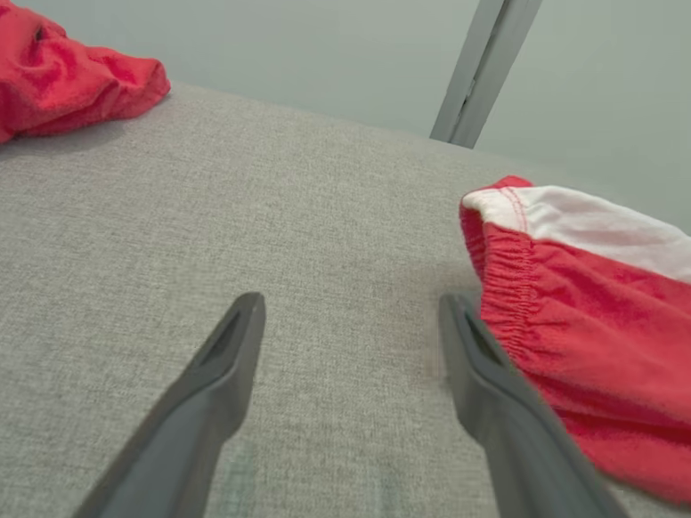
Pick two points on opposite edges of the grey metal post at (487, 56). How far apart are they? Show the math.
True size ~ 7.7 cm
Opposite edges: (463, 45), (511, 67)
Apparent size = sqrt((511 - 463)**2 + (67 - 45)**2) = 53 px
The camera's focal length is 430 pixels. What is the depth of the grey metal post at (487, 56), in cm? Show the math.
Distance = focal length * true size / apparent size = 430 * 7.7 / 53 = 62.5 cm
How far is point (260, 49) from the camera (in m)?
0.592
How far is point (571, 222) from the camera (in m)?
0.176
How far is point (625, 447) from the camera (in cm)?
15.6
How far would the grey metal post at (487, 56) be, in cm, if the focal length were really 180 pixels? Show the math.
Distance = focal length * true size / apparent size = 180 * 7.7 / 53 = 26.2 cm
